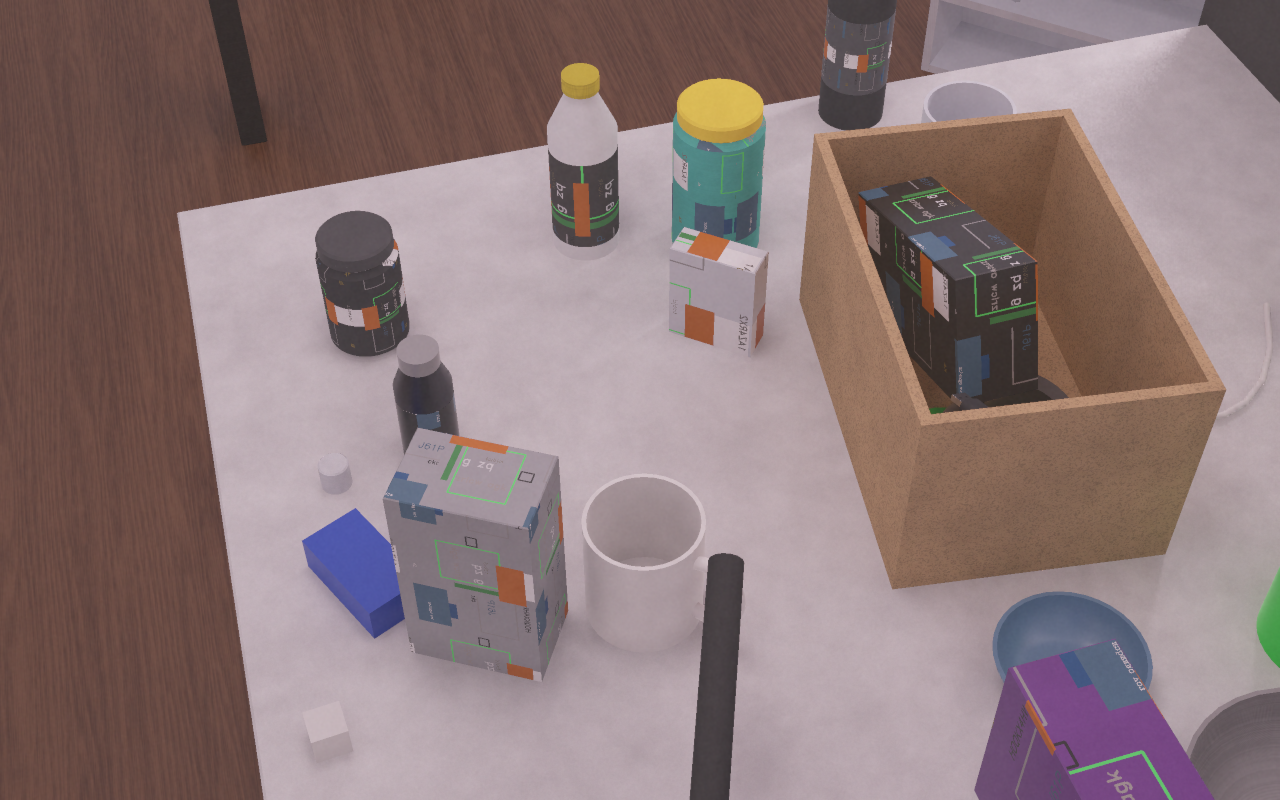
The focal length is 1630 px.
is the box at pixel 954,289 further away than 0.7 m from cam yes
is the block at pixel 357,570 further away than 2 m from cam no
is the cylinder at pixel 334,473 further away than 2 m from cam no
is the jar at pixel 362,283 further away than 0.6 m from cam yes
is the spot at 686,66 further away than 2 m from cam yes
is the spot at 140,234 further away than 6 m from cam no
